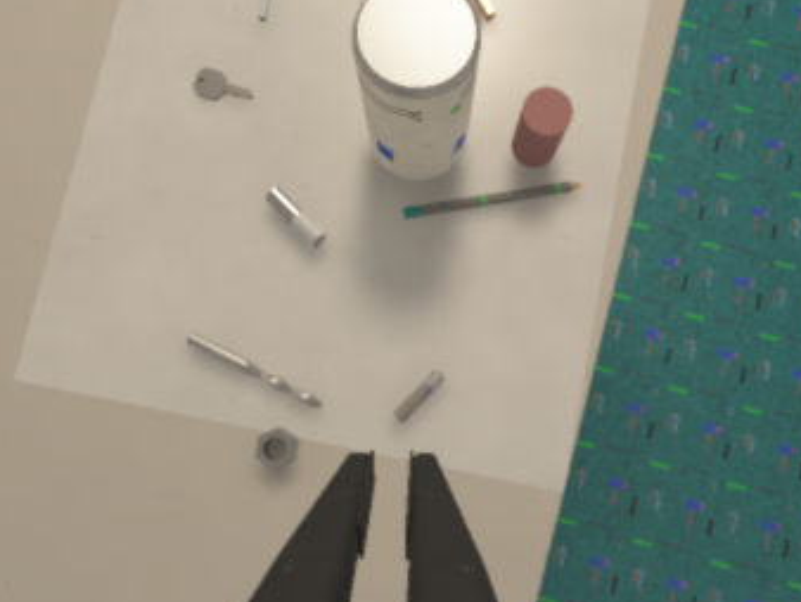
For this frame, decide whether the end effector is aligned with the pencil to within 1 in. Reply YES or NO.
NO.
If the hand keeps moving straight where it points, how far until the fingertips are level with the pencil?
Around 11.4 in.
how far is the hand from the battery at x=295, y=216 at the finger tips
Around 11.4 in.
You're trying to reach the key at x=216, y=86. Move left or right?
Left.
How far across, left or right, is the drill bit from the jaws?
Left by 4.7 in.
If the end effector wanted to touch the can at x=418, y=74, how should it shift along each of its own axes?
Right by 0.1 in / up by 4.3 in / forward by 8.6 in.
